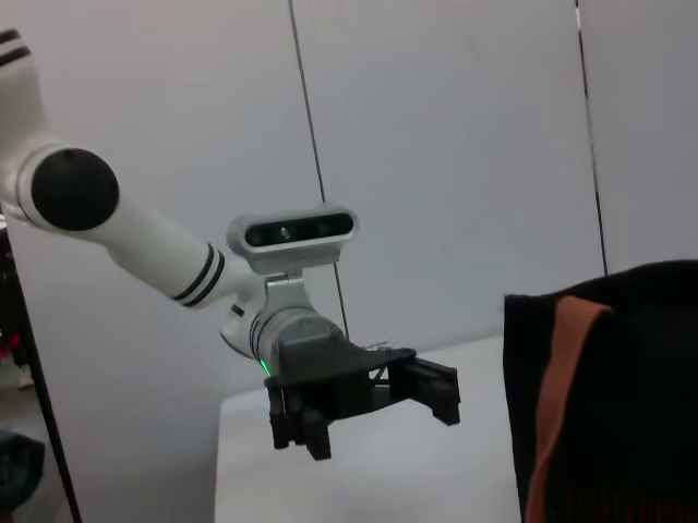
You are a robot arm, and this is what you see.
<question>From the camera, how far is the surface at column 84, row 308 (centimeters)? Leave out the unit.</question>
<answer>84.8</answer>
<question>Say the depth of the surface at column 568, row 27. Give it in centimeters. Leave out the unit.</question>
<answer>92.7</answer>
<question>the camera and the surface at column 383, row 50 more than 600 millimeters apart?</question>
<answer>yes</answer>
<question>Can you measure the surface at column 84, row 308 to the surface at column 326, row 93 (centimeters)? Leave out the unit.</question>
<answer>41.9</answer>
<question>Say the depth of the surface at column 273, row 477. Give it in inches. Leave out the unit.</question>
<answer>25.0</answer>
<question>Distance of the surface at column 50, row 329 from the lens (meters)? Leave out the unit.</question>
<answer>0.844</answer>
